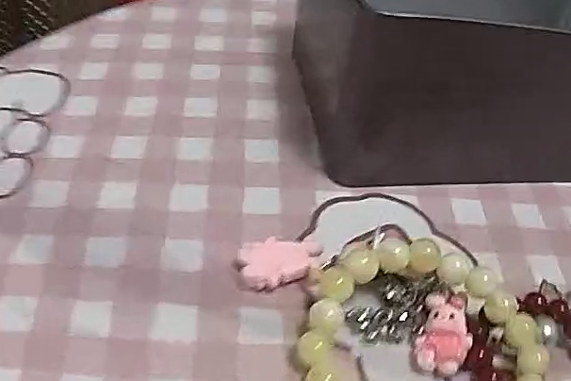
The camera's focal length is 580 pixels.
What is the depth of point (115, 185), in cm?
19.6
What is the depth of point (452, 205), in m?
0.202
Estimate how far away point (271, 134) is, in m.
0.218
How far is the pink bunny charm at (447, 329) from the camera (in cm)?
16.7
